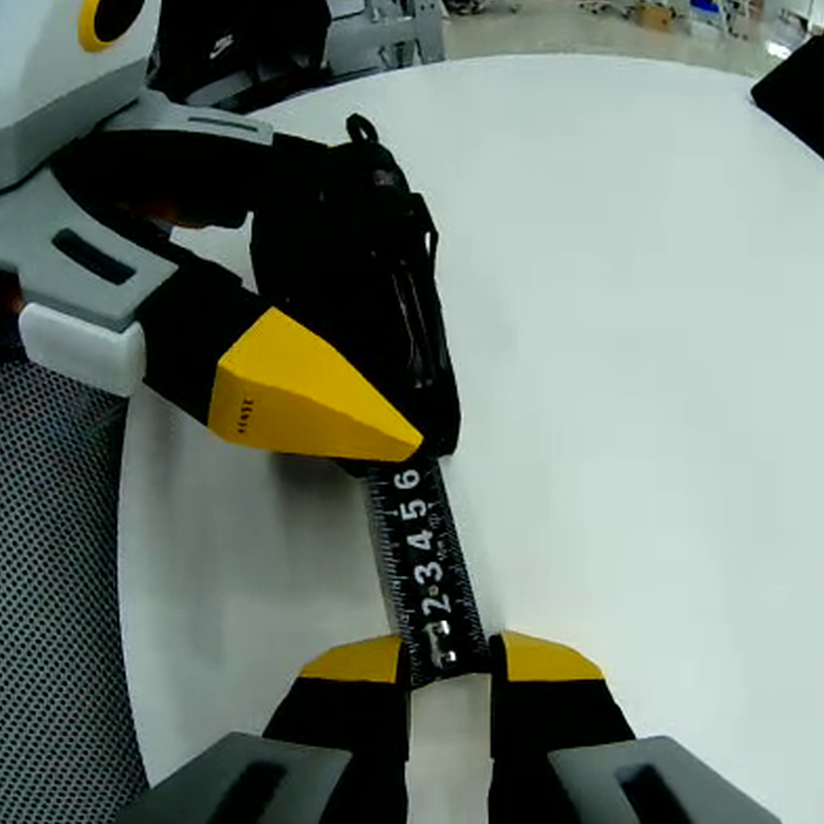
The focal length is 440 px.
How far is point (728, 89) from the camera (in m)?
0.304
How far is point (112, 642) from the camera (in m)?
0.127
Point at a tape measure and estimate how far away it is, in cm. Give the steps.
Pixel: (426, 579)
Edges: (384, 582), (465, 560)
Apparent size = √((465 - 384)² + (582 - 560)²) = 84 px
Physical size ≈ 2.2 cm
Distance = focal length · physical size / apparent size = 440 · 2.2 / 84 = 11.5 cm
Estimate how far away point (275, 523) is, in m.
0.148
